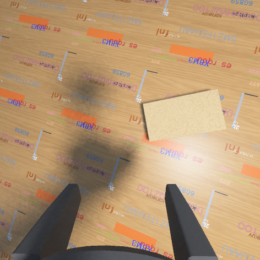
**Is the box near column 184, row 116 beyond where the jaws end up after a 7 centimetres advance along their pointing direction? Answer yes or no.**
Yes

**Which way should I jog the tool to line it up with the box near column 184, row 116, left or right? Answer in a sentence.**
Measured against the claw, the box near column 184, row 116 lies right.

